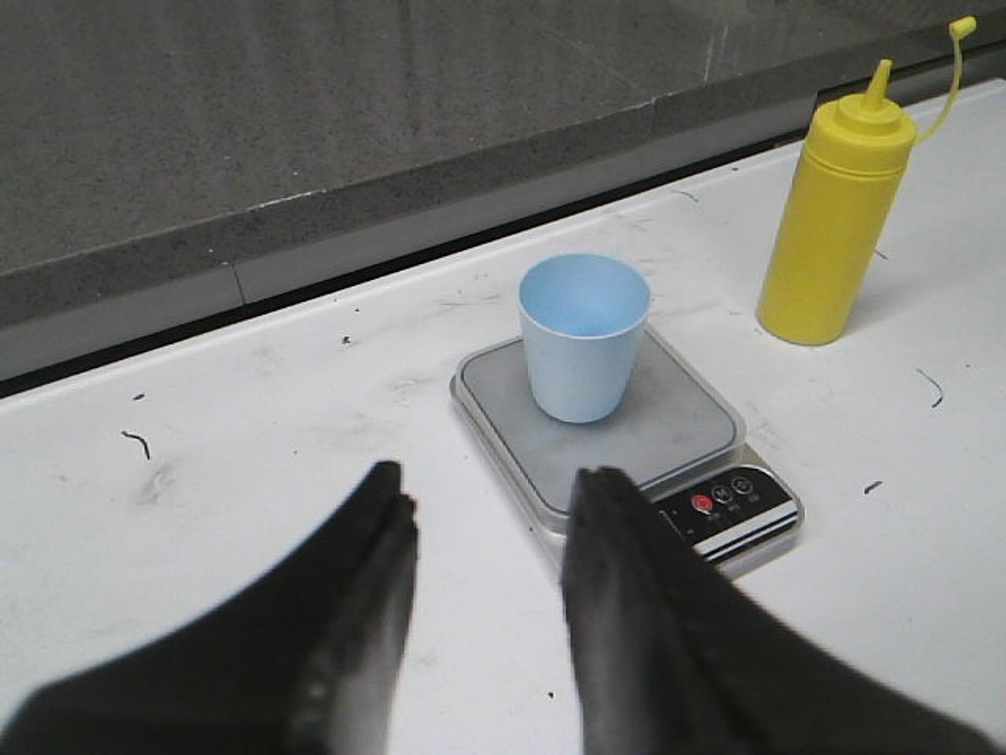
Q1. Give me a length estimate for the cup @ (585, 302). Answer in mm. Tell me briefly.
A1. 99 millimetres end to end.

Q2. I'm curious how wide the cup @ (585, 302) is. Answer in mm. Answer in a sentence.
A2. It's about 62 millimetres across.

